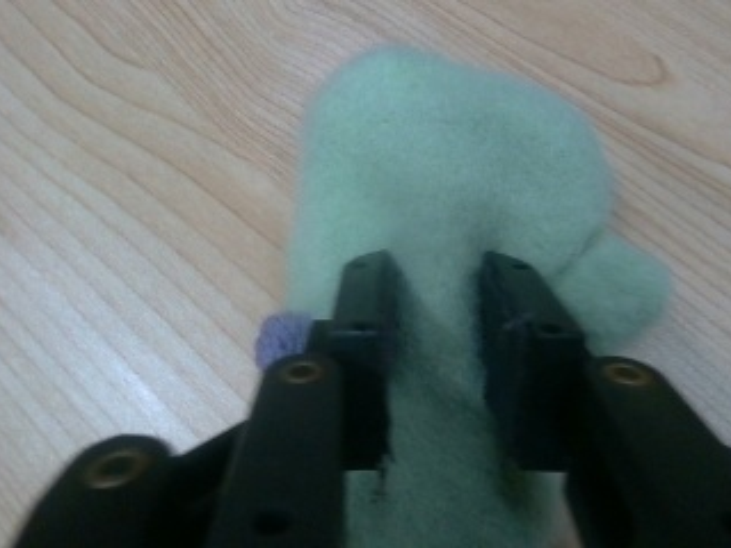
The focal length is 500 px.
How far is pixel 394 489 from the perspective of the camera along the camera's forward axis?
0.09 metres

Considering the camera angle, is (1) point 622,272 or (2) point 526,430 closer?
(2) point 526,430

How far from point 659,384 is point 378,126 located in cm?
7.4

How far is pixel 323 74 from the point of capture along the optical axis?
13.5 centimetres

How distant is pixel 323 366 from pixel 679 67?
0.13 metres

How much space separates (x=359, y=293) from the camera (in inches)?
3.27

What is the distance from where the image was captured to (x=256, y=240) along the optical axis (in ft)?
0.41

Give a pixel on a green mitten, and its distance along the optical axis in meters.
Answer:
[451,195], 0.102 meters

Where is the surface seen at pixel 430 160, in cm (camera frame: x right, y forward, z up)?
(1.4, 10.5, 2.4)

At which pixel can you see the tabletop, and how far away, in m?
(74, 172), 0.133 m

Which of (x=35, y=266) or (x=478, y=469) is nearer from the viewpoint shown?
(x=478, y=469)

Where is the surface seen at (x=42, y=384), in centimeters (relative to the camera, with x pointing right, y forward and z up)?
(-7.6, 11.9, -2.6)

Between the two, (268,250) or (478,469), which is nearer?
(478,469)

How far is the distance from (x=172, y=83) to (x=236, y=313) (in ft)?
0.22

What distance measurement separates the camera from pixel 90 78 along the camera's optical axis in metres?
0.14

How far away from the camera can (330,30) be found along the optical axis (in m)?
0.14

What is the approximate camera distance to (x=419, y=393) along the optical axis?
0.09 meters

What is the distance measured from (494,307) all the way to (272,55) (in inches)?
3.81

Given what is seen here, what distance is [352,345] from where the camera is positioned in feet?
0.24
